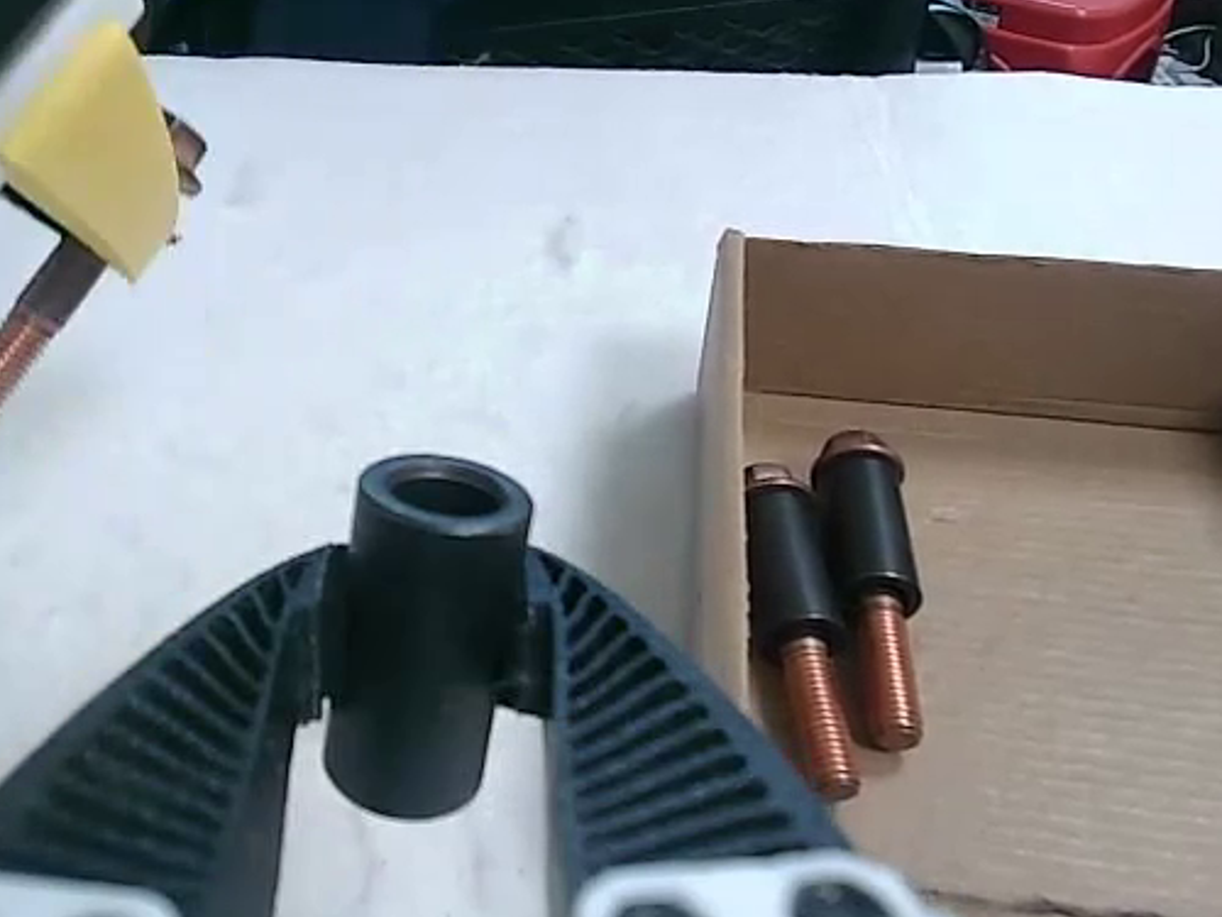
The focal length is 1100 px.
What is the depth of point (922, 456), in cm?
29.8
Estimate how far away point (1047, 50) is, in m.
1.639
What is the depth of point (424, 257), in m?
0.370
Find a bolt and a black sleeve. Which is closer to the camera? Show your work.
Bolt: at (28, 360), depth ≈ 20.0 cm
Black sleeve: at (421, 619), depth ≈ 12.3 cm
Depths: 12.3 < 20.0
Closer: black sleeve
